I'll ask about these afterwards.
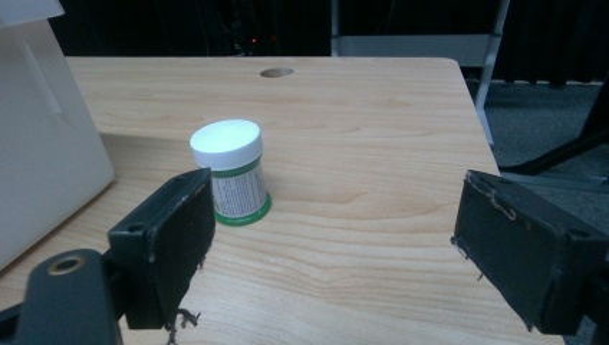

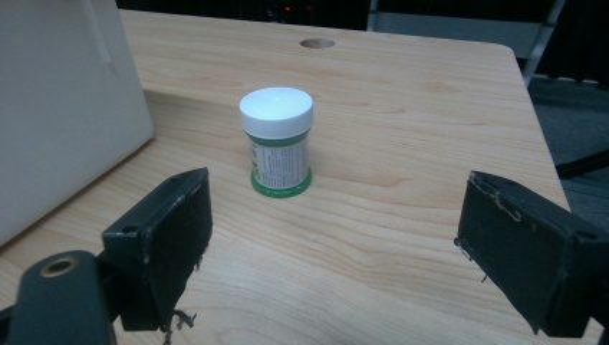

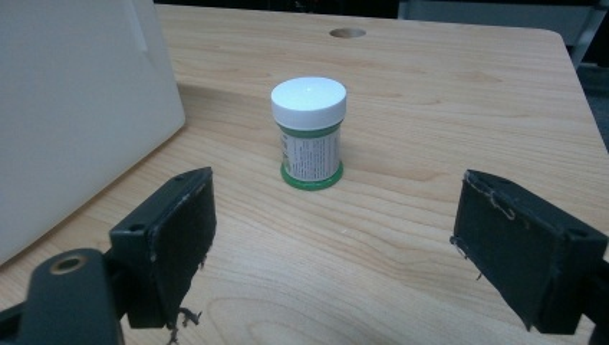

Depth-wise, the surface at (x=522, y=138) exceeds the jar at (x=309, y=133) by 56 mm.
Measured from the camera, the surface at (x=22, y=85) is 138 mm away.
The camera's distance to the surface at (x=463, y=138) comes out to 221 mm.
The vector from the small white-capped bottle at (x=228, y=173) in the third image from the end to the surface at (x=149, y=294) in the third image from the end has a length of 111 mm.
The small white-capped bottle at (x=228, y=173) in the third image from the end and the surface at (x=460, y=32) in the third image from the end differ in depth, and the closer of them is the small white-capped bottle at (x=228, y=173) in the third image from the end.
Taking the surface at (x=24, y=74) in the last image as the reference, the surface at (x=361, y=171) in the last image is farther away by 59 mm.
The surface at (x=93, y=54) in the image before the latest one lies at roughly 178 mm from the camera.
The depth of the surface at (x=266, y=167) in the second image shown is 179 mm.
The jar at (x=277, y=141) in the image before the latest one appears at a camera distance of 165 mm.
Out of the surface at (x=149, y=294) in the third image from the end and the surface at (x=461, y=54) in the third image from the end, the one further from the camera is the surface at (x=461, y=54) in the third image from the end.
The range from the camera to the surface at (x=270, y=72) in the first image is 462 mm.
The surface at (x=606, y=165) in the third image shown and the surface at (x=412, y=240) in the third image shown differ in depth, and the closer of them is the surface at (x=412, y=240) in the third image shown.
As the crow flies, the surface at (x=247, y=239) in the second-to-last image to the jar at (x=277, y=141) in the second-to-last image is 54 mm.
